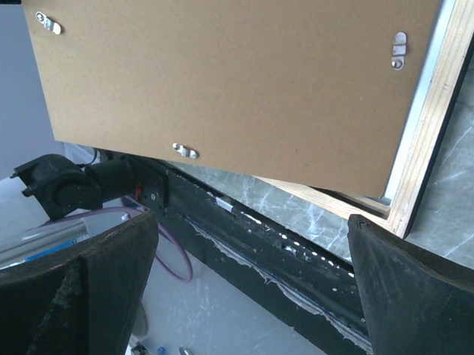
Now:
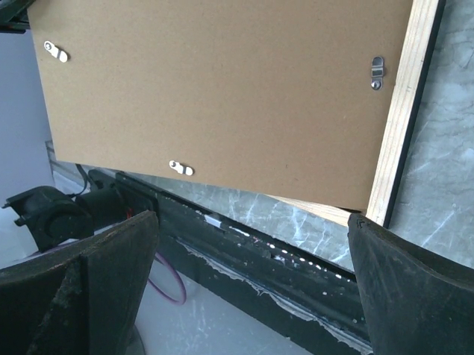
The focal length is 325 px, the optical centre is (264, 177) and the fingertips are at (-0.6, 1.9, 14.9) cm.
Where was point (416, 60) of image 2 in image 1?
[457, 56]
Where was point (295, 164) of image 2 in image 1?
[306, 148]
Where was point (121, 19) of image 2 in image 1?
out of view
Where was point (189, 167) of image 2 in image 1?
[193, 150]
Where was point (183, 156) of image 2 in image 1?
[186, 139]
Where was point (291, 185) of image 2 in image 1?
[301, 170]
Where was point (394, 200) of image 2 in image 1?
[419, 204]
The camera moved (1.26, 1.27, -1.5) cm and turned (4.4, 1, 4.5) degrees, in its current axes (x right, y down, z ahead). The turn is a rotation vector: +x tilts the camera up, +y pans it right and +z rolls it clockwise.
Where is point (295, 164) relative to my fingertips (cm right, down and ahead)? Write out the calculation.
In image 1: (306, 148)
Lens distortion: small
With the camera's turn undone = (306, 148) rotated by (-4.4, -1, -4.5) degrees = (299, 170)
Disparity in y = 170 - 164 = 6 px, too small to triangulate
Depth ≈ 27.7 cm
Right of the camera = (x - centre x) * depth / focal length = (295 - 264) * 27.7 / 325 = 2.6 cm
Down from the camera = (y - centre y) * depth / focal length = (164 - 177) * 27.7 / 325 = -1.1 cm
From the fingertips = (right, down, depth) - fingertips = (2.6, -1.1, 27.7) - (-0.6, 1.9, 14.9) = (3.2, -3.0, 12.8) cm
If I closed now, would that point be between the fingertips? no
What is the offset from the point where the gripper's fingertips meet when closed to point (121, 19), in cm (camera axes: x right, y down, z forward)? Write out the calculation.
In image 1: out of view, so can't triangulate
Depth ≈ 25.9 cm
Right of the camera ≈ -11.5 cm
Down from the camera ≈ -12.8 cm
From the fingertips = (right, down, depth) - fingertips = (-11.5, -12.8, 25.9) - (-0.6, 1.9, 14.9) = (-10.9, -14.7, 11.0) cm
If I closed now, would that point be between the fingertips? no
